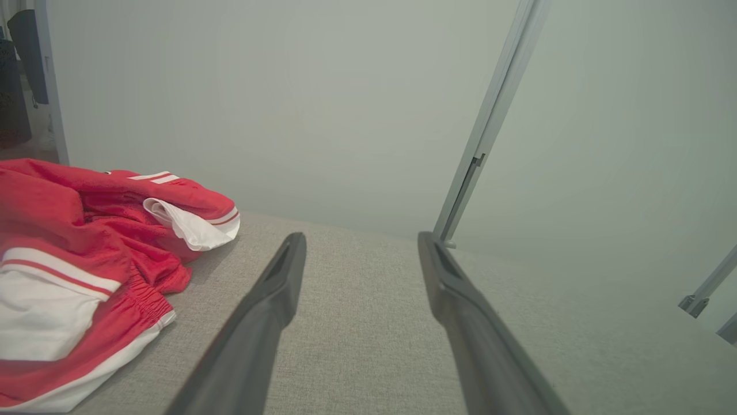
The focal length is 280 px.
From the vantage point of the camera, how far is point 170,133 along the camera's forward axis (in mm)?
656

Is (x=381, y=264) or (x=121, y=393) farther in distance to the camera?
(x=381, y=264)

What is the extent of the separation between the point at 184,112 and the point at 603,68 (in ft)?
3.22

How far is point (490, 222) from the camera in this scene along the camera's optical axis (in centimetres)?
81.5

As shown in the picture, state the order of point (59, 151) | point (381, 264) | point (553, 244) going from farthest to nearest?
1. point (553, 244)
2. point (59, 151)
3. point (381, 264)

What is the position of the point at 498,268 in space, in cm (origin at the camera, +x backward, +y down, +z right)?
(-46.9, 8.1, 21.7)

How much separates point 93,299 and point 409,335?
0.839 feet

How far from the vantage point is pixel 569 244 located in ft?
2.80

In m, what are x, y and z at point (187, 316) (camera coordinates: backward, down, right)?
(-0.244, 0.084, -0.159)

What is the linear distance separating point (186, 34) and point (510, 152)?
0.79 meters

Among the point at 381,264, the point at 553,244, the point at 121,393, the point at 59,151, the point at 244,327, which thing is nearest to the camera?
the point at 244,327

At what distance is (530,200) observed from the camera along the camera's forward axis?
78.5cm

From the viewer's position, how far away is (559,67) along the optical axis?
0.64 meters

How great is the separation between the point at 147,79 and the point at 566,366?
895 millimetres

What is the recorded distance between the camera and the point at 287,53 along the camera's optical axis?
59.8 centimetres

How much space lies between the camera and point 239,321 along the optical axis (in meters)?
0.07

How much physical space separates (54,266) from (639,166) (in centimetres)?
113.0

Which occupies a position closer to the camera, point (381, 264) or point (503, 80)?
point (381, 264)

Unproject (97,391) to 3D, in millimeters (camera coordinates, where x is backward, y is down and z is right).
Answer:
(-177, 114, -180)

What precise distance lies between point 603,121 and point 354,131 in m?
0.63

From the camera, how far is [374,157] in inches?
27.77

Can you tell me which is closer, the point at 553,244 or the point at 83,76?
the point at 83,76

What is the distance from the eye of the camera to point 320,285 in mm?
320
